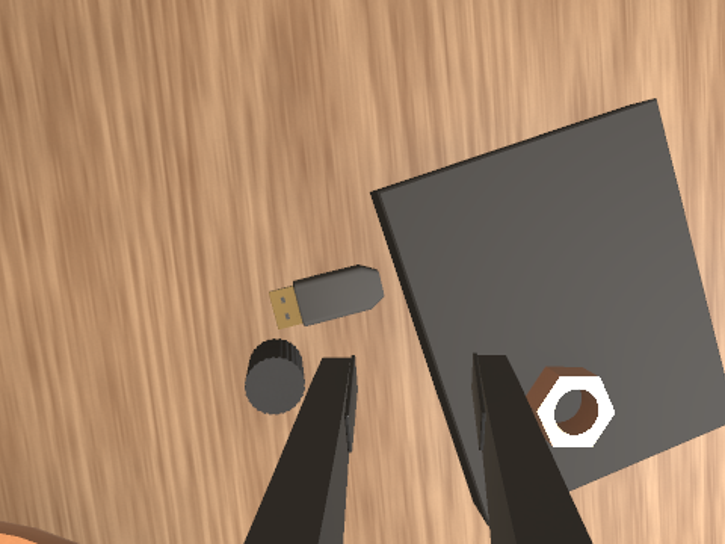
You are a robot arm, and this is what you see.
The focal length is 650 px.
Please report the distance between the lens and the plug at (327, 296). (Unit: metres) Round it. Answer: Somewhere near 0.23 m.
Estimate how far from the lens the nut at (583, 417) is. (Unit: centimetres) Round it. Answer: Roughly 23 cm.
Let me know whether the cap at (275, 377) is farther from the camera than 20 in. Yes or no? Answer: No
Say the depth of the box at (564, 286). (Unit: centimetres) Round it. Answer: About 23 cm from the camera.
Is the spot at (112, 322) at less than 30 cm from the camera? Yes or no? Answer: Yes
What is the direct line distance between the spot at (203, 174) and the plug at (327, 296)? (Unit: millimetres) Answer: My estimate is 61 mm.
